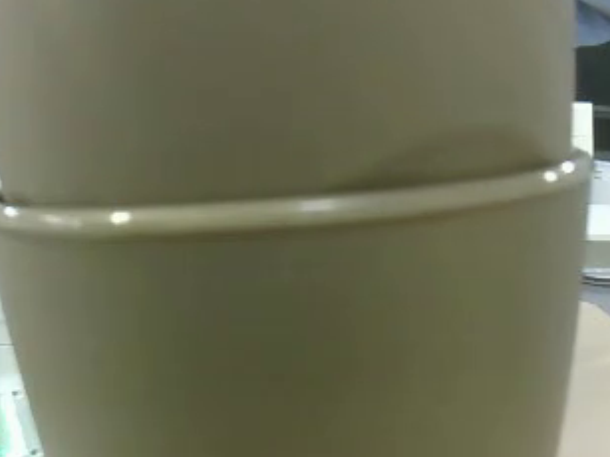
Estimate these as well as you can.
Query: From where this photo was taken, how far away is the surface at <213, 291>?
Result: 6.0 centimetres
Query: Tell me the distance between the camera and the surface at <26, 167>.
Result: 6.4 centimetres
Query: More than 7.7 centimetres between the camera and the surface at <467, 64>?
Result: no
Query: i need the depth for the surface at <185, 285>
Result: 6.0 centimetres
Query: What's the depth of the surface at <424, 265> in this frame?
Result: 6.1 centimetres
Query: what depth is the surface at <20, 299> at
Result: 6.8 centimetres
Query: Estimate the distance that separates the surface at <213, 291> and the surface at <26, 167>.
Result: 2.2 centimetres
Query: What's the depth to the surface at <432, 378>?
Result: 6.5 centimetres
